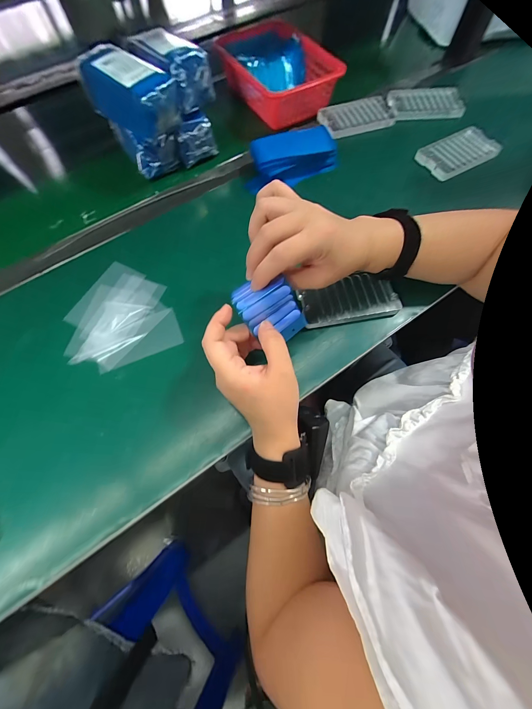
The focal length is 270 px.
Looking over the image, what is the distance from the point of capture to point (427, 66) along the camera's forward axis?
1.888 ft

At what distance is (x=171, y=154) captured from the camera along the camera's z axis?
1.421ft

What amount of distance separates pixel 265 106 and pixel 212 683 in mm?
1177

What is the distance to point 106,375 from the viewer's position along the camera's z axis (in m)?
0.322

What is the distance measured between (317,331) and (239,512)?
2.798 feet

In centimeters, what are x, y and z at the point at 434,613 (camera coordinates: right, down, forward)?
(6.7, 10.2, 10.6)

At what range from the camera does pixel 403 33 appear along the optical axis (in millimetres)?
693

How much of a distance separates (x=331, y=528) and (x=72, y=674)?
0.484 meters

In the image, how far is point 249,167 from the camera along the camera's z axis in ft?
1.467

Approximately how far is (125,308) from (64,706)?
51.3cm

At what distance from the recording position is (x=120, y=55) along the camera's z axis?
1.215ft

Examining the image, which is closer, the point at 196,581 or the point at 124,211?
the point at 124,211

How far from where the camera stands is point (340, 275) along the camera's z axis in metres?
0.271

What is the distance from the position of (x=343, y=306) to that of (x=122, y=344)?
28.0 centimetres

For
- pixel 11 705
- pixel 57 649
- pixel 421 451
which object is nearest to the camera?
pixel 421 451

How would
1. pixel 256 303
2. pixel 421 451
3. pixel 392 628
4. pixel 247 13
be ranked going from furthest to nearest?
pixel 247 13 > pixel 256 303 > pixel 421 451 > pixel 392 628

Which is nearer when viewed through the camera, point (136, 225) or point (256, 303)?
point (256, 303)

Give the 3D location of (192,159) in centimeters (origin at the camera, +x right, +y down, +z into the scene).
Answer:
(-12.4, -32.8, 45.3)

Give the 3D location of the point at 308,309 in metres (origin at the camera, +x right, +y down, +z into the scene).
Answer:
(0.053, -0.057, 0.337)

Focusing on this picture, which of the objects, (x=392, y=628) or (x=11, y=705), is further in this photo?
(x=11, y=705)

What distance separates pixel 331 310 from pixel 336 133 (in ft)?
1.192

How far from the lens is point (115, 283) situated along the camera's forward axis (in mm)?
366

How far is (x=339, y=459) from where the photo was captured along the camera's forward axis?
32.3 cm
